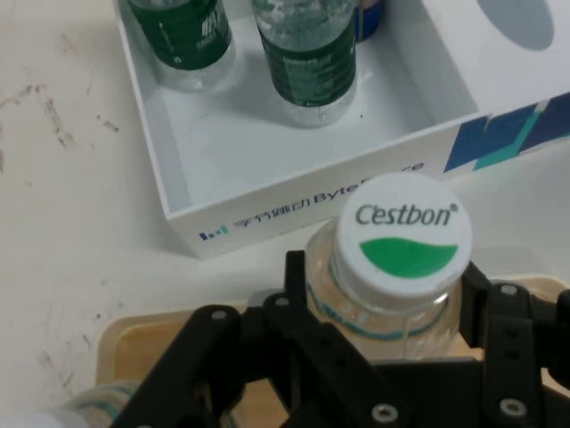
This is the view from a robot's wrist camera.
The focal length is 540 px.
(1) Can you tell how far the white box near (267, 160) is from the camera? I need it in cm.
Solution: Its depth is about 39.7 cm.
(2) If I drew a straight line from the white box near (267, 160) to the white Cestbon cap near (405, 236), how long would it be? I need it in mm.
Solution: That's roughly 261 mm.
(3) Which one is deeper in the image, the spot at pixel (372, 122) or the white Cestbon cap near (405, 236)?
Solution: Probably the spot at pixel (372, 122).
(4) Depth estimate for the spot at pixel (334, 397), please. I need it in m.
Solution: It's 0.098 m away.
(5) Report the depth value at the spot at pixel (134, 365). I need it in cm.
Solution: Approximately 35.1 cm.
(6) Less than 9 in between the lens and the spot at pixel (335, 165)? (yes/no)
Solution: No.
